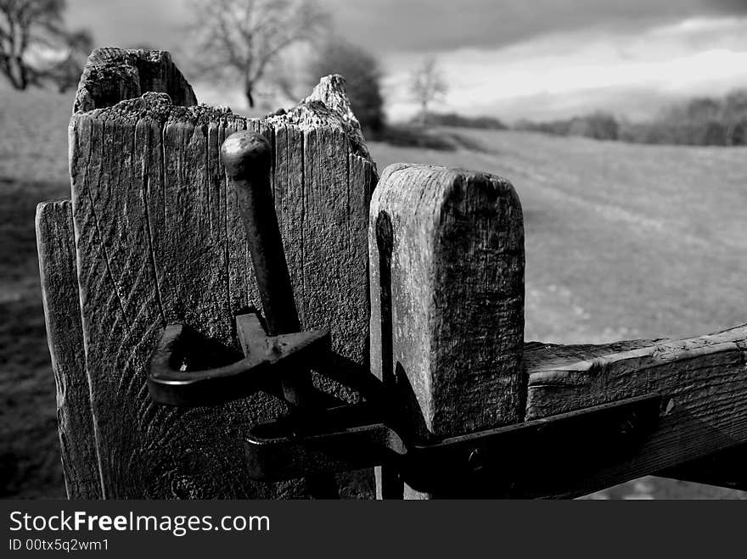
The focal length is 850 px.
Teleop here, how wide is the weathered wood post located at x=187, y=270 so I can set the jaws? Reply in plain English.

About 240 mm.

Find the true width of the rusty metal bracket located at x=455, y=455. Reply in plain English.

About 42 mm.

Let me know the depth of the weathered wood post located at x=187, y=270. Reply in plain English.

About 588 mm from the camera.

